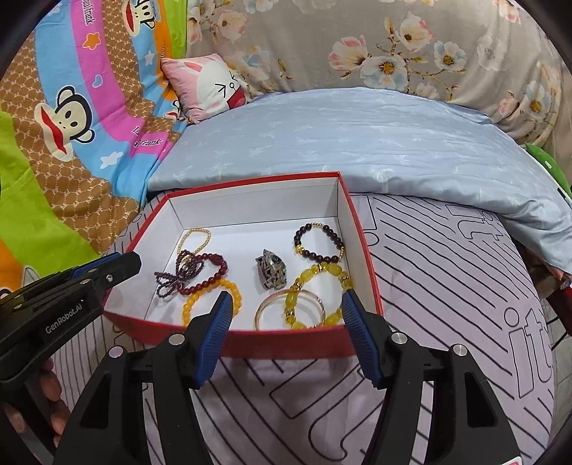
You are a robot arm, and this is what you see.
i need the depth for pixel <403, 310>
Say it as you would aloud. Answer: One hundred seventy-seven millimetres
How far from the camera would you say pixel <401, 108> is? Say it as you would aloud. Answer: Six hundred twenty-three millimetres
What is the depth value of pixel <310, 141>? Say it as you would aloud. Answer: Four hundred five millimetres
